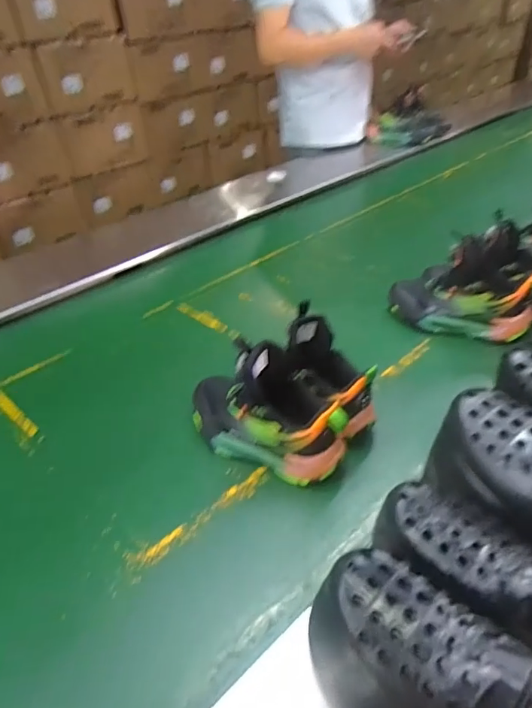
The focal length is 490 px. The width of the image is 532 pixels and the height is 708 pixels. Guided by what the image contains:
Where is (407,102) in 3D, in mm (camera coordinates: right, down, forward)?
(496, -879, 1727)

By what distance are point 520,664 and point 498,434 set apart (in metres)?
0.203

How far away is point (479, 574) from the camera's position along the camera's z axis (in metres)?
0.351

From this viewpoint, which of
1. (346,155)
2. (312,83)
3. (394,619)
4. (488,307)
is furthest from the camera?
(346,155)

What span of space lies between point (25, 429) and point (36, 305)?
457 millimetres

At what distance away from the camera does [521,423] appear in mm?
445

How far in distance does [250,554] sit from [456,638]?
386 millimetres

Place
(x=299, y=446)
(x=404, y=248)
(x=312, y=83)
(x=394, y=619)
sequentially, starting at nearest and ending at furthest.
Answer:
1. (x=394, y=619)
2. (x=299, y=446)
3. (x=404, y=248)
4. (x=312, y=83)

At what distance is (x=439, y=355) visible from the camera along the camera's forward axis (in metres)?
0.826

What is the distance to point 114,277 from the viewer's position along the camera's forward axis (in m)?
1.184

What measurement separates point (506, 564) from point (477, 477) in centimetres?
11.8

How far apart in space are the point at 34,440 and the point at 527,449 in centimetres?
64.5

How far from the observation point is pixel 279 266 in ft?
3.683

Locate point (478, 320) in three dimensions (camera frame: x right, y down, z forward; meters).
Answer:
(0.353, -0.055, 0.808)

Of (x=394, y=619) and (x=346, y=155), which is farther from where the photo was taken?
(x=346, y=155)

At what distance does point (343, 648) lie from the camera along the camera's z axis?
0.362 metres

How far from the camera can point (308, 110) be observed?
5.522 ft

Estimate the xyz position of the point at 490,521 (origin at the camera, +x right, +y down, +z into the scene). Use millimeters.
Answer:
(184, 137, 393)

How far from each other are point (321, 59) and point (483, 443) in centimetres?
149.5

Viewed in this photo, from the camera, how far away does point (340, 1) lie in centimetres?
159.9

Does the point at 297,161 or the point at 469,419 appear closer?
the point at 469,419

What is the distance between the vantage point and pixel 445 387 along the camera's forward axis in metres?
0.828

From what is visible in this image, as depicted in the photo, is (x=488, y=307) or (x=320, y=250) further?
(x=320, y=250)
